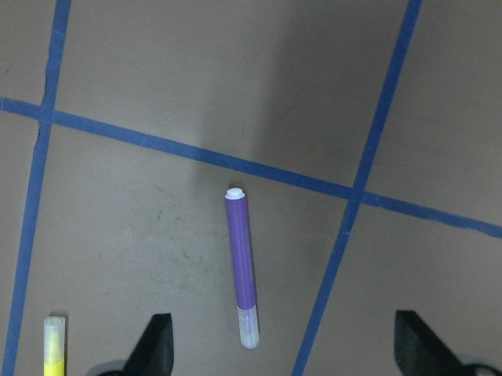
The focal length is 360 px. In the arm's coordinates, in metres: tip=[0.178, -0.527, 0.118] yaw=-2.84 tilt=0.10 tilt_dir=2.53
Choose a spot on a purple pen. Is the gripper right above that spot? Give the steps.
Purple pen: pixel (236, 203)
Where the gripper would land: (258, 228)
Offset right in the image ≈ -0.018 m
Offset up in the image ≈ 0.024 m
Image right, in the arm's axes = (cos(yaw), sin(yaw)) = (cos(-2.84), sin(-2.84)) = (-0.955, -0.297)
Image up, in the arm's axes = (-sin(yaw), cos(yaw)) = (0.297, -0.955)
Move = offset right × image right + offset up × image up = -0.018 × (-0.955, -0.297) + 0.024 × (0.297, -0.955) = (0.024, -0.018) m
Target = tip + move = (0.178, -0.527) + (0.024, -0.018) = (0.202, -0.545) m
Length of the move = √(0.024² + (-0.018)²) = 0.030 m
Lined up (within 0.02 m)? 0.030 ≥ 0.02, so no
